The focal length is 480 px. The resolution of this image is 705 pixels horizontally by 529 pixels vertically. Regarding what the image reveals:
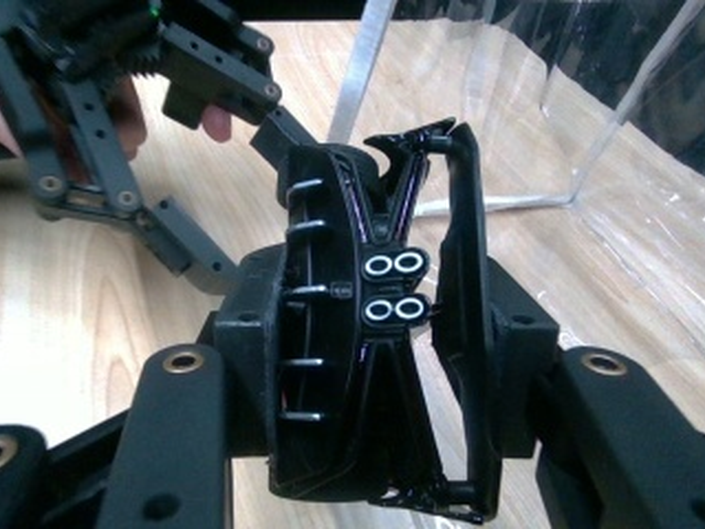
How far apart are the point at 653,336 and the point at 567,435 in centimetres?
25.3

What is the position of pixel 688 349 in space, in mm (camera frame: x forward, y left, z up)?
(280, -187, -47)

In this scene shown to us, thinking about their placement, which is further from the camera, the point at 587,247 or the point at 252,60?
the point at 587,247

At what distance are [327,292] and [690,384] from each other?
0.26 meters

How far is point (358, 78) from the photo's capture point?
0.669ft

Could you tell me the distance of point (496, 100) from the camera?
18.20 inches

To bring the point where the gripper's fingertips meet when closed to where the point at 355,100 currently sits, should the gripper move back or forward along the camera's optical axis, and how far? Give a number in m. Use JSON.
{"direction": "forward", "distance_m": 0.097}

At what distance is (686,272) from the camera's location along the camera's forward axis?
1.083 feet

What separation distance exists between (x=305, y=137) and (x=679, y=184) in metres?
0.36

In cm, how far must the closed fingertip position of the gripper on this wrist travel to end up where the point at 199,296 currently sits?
15.0

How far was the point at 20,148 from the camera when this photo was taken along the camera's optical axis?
14.0cm

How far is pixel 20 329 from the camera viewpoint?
0.682ft

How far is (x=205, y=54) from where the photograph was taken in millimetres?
181

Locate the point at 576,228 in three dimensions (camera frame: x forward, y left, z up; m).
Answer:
(0.341, -0.153, 0.025)

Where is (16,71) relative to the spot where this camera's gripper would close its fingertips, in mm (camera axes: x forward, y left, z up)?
(29, 106, 67)

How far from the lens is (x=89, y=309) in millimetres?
222

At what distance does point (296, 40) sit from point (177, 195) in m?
0.27

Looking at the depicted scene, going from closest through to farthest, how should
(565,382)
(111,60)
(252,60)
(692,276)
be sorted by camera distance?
(565,382) < (111,60) < (252,60) < (692,276)

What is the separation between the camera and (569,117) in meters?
0.46

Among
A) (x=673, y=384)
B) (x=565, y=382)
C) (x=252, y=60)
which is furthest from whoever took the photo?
(x=673, y=384)

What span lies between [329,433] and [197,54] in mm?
156

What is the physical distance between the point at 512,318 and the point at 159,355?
55 millimetres

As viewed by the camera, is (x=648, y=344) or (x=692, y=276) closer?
(x=648, y=344)

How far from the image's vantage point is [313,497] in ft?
0.29

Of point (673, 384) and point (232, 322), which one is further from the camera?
point (673, 384)

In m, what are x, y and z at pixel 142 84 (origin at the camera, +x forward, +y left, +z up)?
(0.364, 0.166, 0.141)

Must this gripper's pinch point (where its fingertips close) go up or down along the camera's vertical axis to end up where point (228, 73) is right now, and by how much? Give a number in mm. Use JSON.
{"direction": "up", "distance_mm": 81}
